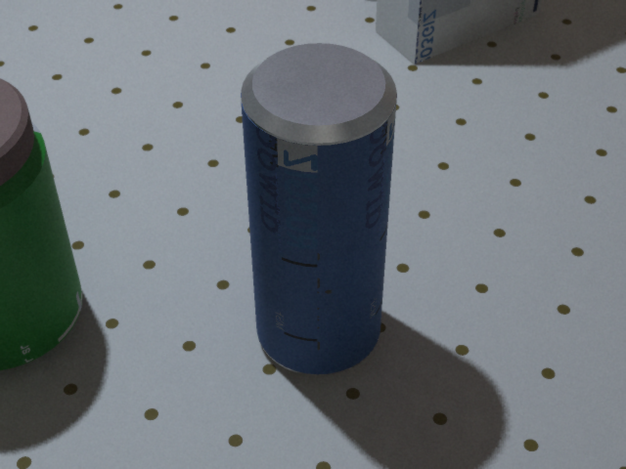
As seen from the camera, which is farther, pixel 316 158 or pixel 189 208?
pixel 189 208

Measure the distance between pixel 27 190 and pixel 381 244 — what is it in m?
0.132

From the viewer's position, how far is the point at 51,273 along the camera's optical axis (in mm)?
404

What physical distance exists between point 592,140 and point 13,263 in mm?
300

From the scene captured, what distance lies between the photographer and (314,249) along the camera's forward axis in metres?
0.364

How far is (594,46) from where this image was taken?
58.3 cm

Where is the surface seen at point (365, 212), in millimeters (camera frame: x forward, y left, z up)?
(358, -18, 8)

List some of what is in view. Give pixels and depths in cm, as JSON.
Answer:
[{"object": "can", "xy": [318, 202], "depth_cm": 34.7}]

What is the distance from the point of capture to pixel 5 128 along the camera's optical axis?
0.363 meters

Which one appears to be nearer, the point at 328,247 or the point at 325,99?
the point at 325,99

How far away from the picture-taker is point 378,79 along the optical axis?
0.344 m

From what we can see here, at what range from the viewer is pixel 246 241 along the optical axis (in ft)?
1.565

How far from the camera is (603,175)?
20.00 inches

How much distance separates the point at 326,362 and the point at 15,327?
12.4cm

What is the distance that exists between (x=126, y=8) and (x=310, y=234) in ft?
1.010

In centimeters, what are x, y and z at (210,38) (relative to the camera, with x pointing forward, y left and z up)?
(59.0, 5.9, 11.3)

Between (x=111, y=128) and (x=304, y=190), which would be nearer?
(x=304, y=190)

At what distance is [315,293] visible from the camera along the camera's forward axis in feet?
1.251
